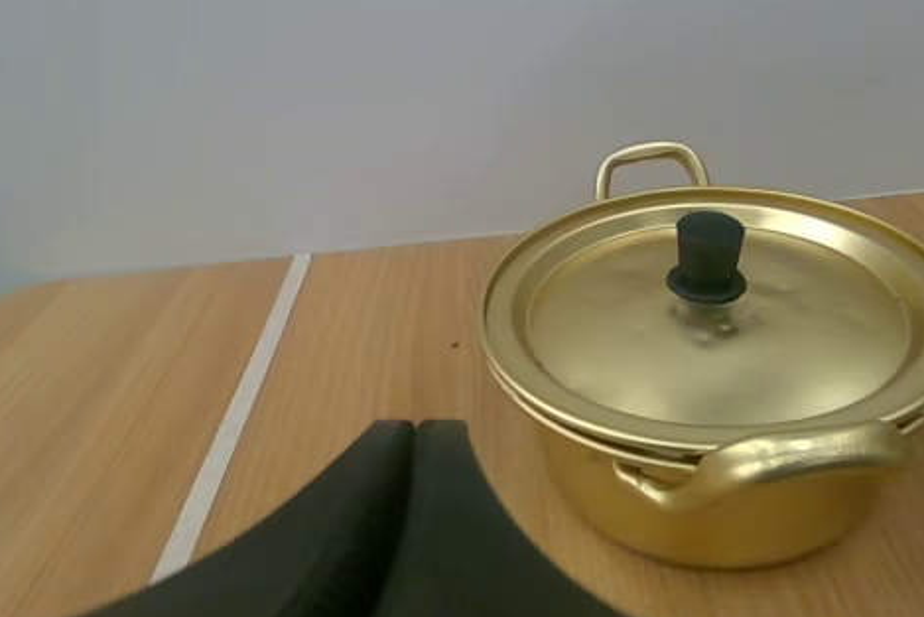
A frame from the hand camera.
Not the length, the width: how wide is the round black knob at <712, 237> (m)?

0.021 m

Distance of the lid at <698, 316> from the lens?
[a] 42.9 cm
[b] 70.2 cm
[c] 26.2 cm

[c]

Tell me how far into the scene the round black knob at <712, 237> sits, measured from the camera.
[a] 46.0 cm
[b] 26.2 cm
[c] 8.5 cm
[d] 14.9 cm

[b]

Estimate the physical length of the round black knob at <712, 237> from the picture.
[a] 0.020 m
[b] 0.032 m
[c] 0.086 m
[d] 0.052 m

[b]

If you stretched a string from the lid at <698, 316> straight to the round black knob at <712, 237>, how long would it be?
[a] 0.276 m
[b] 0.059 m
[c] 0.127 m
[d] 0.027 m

[d]

